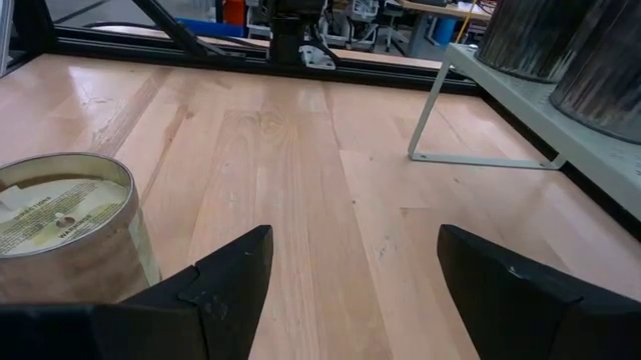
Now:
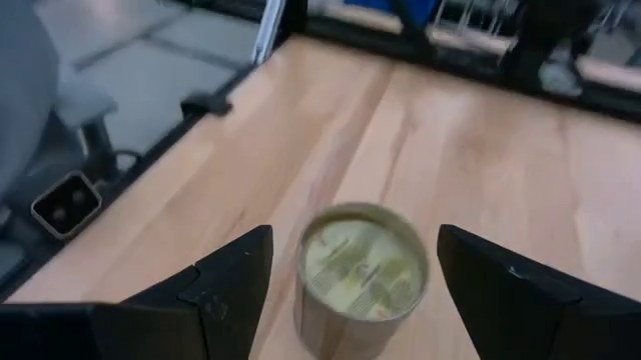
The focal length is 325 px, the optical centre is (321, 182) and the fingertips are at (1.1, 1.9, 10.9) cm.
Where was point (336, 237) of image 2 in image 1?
[29, 200]
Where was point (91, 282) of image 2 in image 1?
out of view
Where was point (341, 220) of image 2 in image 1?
[38, 183]
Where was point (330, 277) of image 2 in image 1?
[14, 236]
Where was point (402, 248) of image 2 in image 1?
[125, 193]
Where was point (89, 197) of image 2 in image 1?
out of view
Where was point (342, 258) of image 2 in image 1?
[35, 217]
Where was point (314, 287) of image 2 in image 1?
out of view
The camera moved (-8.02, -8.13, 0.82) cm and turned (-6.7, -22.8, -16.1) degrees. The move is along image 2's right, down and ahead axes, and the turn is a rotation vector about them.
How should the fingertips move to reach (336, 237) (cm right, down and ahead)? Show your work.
Same point in image 1: (29, 200)
Lens distortion: small
With the camera's turn undone = (29, 200) rotated by (6.7, 22.8, 16.1) degrees = (215, 113)
Shift in y = 113 - 237 = -124 px
Pixels from centre = 113 - 182 = -69 px
Depth = (focal length * move down - pixels from centre * move ahead) / shift = (325 * (-8.13) - (-69) * 0.82) / (-124) = (-2642.25 - (-56.58)) / (-124) = -2585.67 / (-124) = 20.9 cm
Right of the camera = (x - centre x) * depth / focal length = (336 - 321) * 20.9 / 325 = 1.0 cm
Down from the camera = (y - centre y) * depth / focal length = (237 - 182) * 20.9 / 325 = 3.5 cm
From the fingertips = (right, down, depth) - fingertips = (1.0, 3.5, 20.9) - (1.1, 1.9, 10.9) = (-0.1, 1.6, 10.0) cm
Between the fingers? no
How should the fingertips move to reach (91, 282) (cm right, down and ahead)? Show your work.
Same point in image 1: out of view, so can't triangulate
Estimated depth: about 24.6 cm
Right of the camera: about -17.7 cm
Down from the camera: about 7.7 cm
From the fingertips = (right, down, depth) - fingertips = (-17.7, 7.7, 24.6) - (1.1, 1.9, 10.9) = (-18.8, 5.8, 13.7) cm
Between the fingers? no
